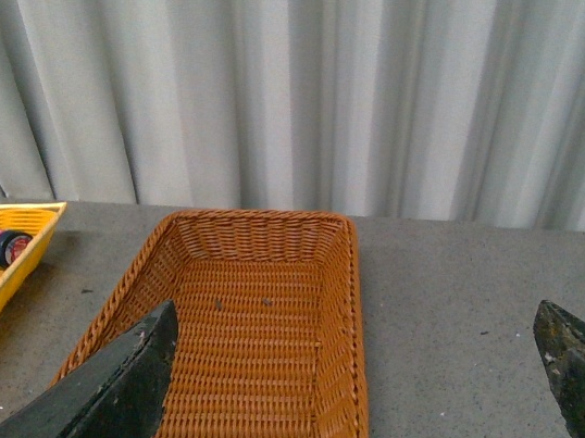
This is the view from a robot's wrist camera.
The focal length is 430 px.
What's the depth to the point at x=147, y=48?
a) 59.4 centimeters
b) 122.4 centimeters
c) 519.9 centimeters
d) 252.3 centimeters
a
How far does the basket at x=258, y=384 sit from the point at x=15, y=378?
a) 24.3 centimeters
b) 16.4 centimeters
a
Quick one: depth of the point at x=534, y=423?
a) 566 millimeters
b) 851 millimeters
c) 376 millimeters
c
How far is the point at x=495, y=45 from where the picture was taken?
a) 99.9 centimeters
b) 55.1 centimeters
b
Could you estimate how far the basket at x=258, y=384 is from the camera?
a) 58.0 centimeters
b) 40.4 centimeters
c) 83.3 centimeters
b
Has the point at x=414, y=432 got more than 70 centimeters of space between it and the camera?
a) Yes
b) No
b
